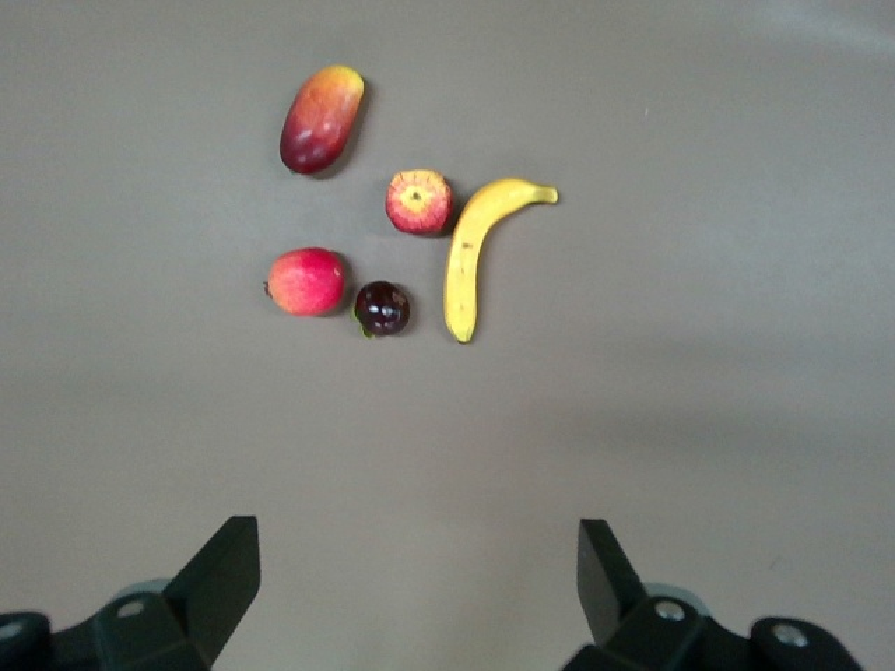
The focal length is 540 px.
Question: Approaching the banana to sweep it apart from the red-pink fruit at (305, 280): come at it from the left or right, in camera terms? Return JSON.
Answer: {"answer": "left"}

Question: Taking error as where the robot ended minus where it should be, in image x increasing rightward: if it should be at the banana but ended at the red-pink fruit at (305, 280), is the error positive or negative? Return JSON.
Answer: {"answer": "negative"}

